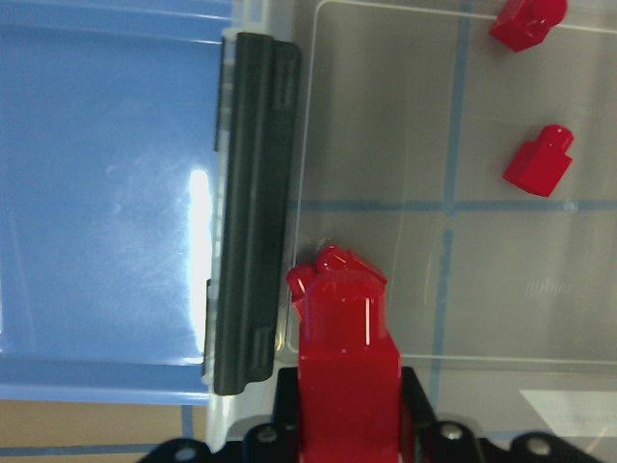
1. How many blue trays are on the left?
One.
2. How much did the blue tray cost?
Can't tell from the photo.
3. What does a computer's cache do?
It keeps frequently used data close at hand so it can be accessed faster.
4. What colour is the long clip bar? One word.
Black
5. So how far away from us is the spot at (209, 367) in this picture? Tell me briefly.
Estimated at 238mm.
6. Determine the additional camera distance of the black clip bar located at (253, 261) over the spot at (380, 337). Tell me briefly.
82mm farther.
